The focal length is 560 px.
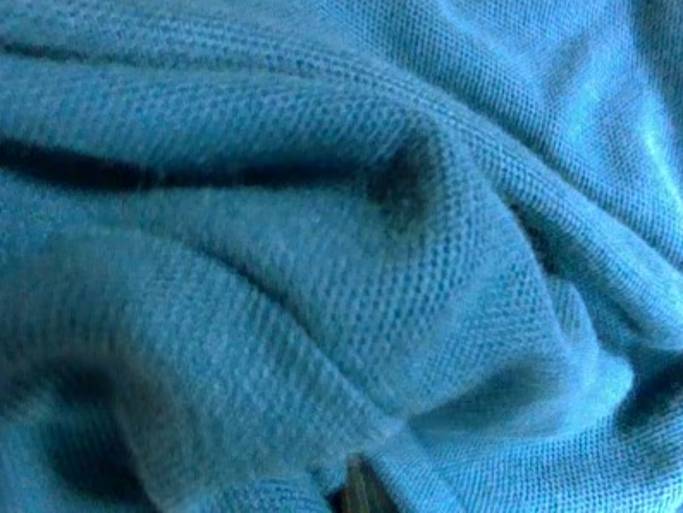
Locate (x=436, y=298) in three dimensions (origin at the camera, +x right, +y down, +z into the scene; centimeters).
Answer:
(1.3, 0.6, 7.7)

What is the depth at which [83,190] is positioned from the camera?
8.0 centimetres

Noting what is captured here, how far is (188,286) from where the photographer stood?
0.235ft

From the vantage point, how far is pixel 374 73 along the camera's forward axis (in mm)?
84

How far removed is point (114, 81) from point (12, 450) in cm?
5.2

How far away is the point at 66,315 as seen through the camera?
6.9 centimetres

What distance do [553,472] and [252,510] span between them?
0.067 meters

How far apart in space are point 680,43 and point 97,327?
0.424 feet

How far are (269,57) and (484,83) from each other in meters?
0.045

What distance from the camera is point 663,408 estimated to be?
0.367 feet

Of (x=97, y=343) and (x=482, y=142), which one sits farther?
(x=482, y=142)

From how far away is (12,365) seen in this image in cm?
6.9

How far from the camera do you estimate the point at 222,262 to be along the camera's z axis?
75 mm

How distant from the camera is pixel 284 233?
0.077m

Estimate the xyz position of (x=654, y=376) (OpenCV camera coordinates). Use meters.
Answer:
(0.064, 0.025, 0.114)

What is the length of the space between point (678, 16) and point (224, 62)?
10.1 centimetres

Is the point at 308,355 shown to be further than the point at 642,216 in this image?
No

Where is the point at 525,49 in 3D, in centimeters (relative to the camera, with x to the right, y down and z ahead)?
(3.7, -4.2, 11.5)

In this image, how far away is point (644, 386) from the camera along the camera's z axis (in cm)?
11.5

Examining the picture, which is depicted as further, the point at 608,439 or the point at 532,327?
the point at 608,439
